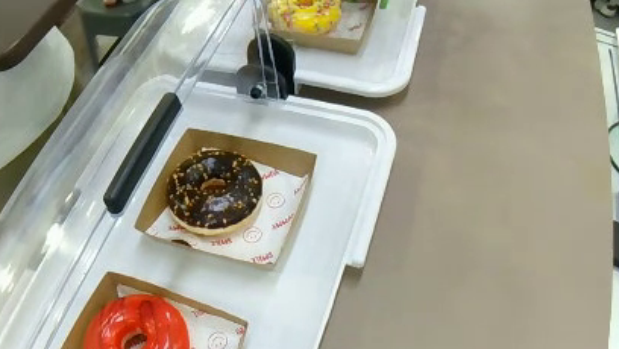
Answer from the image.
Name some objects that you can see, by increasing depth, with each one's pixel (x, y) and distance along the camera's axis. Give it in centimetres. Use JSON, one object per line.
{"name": "chocolate donut", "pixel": [211, 191], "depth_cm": 52.2}
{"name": "brown cardboard box", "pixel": [293, 161], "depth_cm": 54.7}

